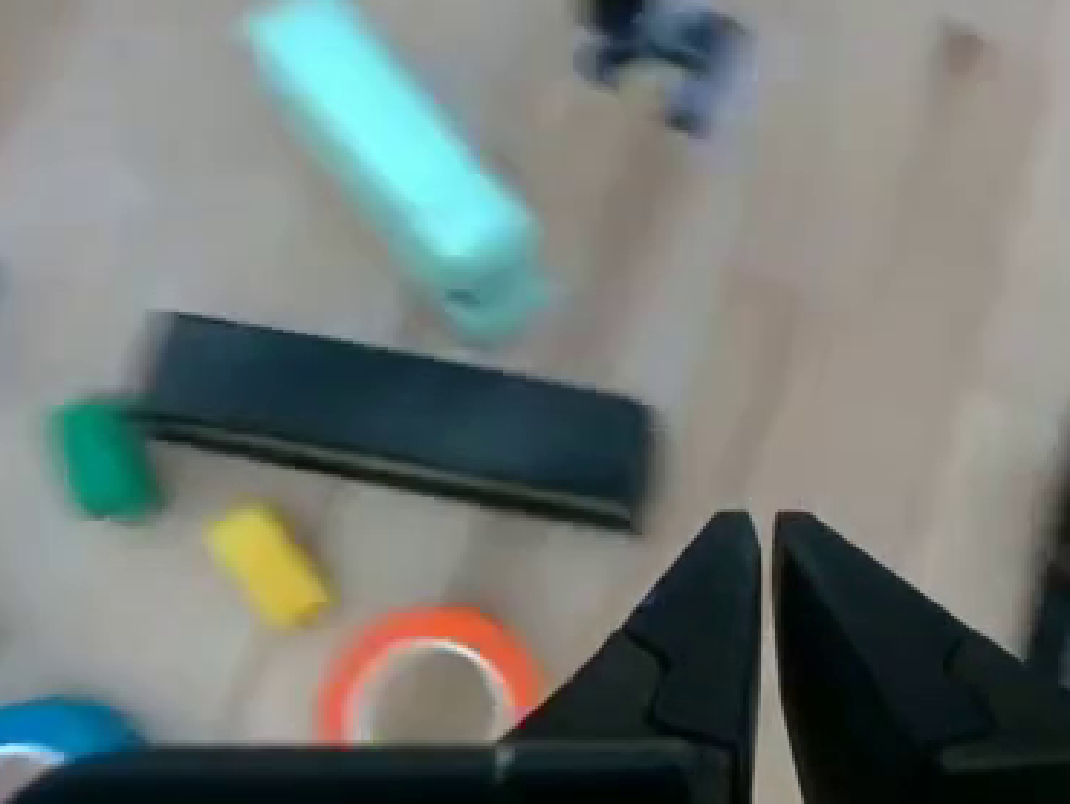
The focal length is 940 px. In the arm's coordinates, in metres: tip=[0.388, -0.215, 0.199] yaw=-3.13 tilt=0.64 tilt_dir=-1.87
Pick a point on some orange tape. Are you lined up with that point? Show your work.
Orange tape: pixel (420, 683)
Going straight down, the gripper lands at: (566, 596)
Gap right in the image ~ -0.043 m
Gap up in the image ~ -0.026 m
Image right, in the arm's axes = (cos(yaw), sin(yaw)) = (cos(-3.13), sin(-3.13)) = (-1.000, -0.012)
Image up, in the arm's axes = (-sin(yaw), cos(yaw)) = (0.012, -1.000)
Move = gap right * image right + gap up * image up = -0.043 * (-1.000, -0.012) + (-0.026) * (0.012, -1.000) = (0.043, 0.027) m
New position = tip + move = (0.388, -0.215) + (0.043, 0.027) = (0.431, -0.188) m
Distance to move = sqrt(0.043**2 + 0.027**2) = 0.051 m
Lined up (within 0.02 m)? 0.051 >= 0.02, so no
